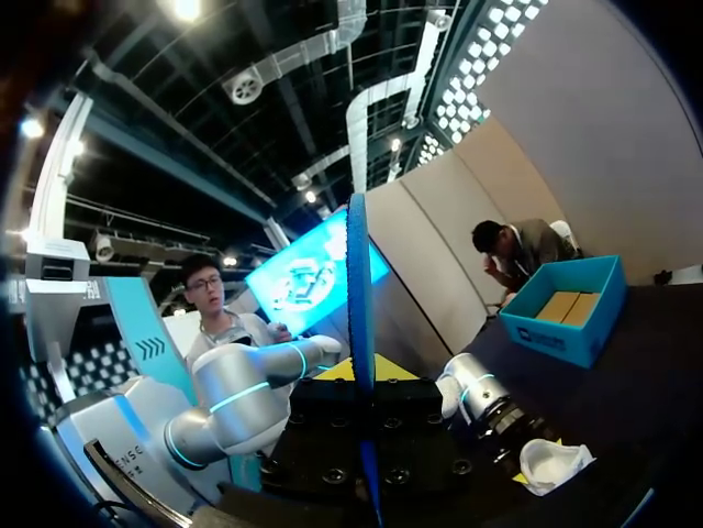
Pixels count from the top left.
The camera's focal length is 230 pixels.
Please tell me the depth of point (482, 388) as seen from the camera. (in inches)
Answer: 16.3 in
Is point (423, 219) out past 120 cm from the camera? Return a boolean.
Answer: true
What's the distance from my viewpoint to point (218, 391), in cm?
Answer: 26.6 cm
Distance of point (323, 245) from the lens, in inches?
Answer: 72.0 in
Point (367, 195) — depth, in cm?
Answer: 205.3 cm
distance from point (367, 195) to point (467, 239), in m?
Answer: 1.111 m
